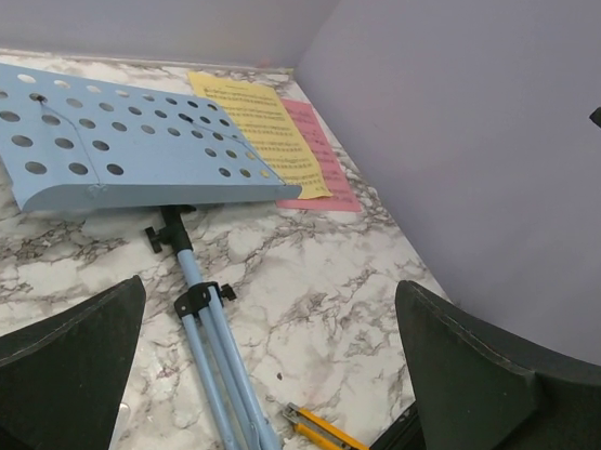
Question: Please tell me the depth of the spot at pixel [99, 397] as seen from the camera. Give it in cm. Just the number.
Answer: 11.1

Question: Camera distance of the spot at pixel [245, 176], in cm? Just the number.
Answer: 65.1

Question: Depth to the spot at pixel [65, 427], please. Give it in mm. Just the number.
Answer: 94

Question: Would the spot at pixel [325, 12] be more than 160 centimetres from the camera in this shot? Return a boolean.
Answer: false

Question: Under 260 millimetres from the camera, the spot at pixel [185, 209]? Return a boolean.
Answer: false

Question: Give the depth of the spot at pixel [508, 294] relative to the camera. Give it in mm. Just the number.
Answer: 832

